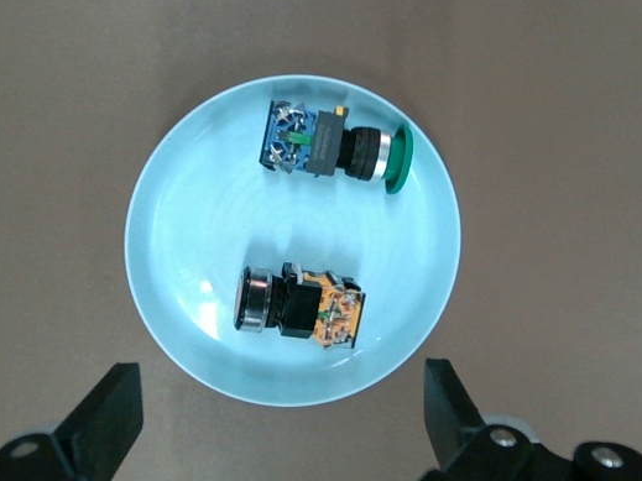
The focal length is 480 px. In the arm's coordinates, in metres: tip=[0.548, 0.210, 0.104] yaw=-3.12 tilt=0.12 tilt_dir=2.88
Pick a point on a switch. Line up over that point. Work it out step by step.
Switch: at (302, 306)
Going straight down, the gripper lands at: (276, 288)
Gap right in the image ≈ 0.013 m
Gap up in the image ≈ -0.009 m
Image right, in the arm's axes = (cos(yaw), sin(yaw)) = (cos(-3.12), sin(-3.12)) = (-1.000, -0.022)
Image up, in the arm's axes = (-sin(yaw), cos(yaw)) = (0.022, -1.000)
Move = gap right × image right + gap up × image up = 0.013 × (-1.000, -0.022) + (-0.009) × (0.022, -1.000) = (-0.013, 0.009) m
Target = tip + move = (0.548, 0.210) + (-0.013, 0.009) = (0.535, 0.219) m
Distance to move = √((-0.013)² + 0.009²) = 0.016 m
Lined up already (within 0.02 m)? 0.016 < 0.02, so yes
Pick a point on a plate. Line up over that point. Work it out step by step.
Plate: at (176, 235)
Going straight down, the gripper lands at: (276, 288)
Gap right in the image ≈ -0.054 m
Gap up in the image ≈ 0.024 m
Image right, in the arm's axes = (cos(yaw), sin(yaw)) = (cos(-3.12), sin(-3.12)) = (-1.000, -0.022)
Image up, in the arm's axes = (-sin(yaw), cos(yaw)) = (0.022, -1.000)
Move = gap right × image right + gap up × image up = -0.054 × (-1.000, -0.022) + 0.024 × (0.022, -1.000) = (0.055, -0.023) m
Target = tip + move = (0.548, 0.210) + (0.055, -0.023) = (0.603, 0.187) m
Distance to move = √(0.055² + (-0.023)²) = 0.060 m
Lined up already (within 0.02 m)? 0.060 ≥ 0.02, so no
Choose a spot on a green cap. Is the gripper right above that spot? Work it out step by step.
Green cap: at (400, 160)
Going straight down, the gripper lands at: (276, 288)
Gap right in the image ≈ 0.067 m
Gap up in the image ≈ 0.066 m
Image right, in the arm's axes = (cos(yaw), sin(yaw)) = (cos(-3.12), sin(-3.12)) = (-1.000, -0.022)
Image up, in the arm's axes = (-sin(yaw), cos(yaw)) = (0.022, -1.000)
Move = gap right × image right + gap up × image up = 0.067 × (-1.000, -0.022) + 0.066 × (0.022, -1.000) = (-0.066, -0.067) m
Target = tip + move = (0.548, 0.210) + (-0.066, -0.067) = (0.482, 0.143) m
Distance to move = √((-0.066)² + (-0.067)²) = 0.094 m
Lined up (within 0.02 m)? 0.094 ≥ 0.02, so no
